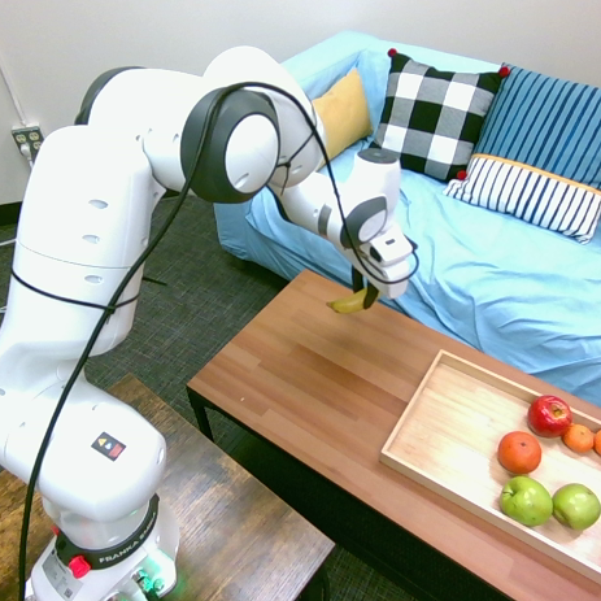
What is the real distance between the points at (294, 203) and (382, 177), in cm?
15.0
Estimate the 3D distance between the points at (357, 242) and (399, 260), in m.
0.125
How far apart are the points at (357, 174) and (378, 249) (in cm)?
14.6
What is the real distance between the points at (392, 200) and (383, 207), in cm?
5.6
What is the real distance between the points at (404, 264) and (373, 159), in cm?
20.3
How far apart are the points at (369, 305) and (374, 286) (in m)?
0.067
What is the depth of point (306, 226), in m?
0.884
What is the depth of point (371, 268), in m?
1.000
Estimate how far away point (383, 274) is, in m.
0.974
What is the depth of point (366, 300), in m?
1.085
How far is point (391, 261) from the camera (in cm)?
92.9
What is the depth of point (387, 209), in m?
0.859
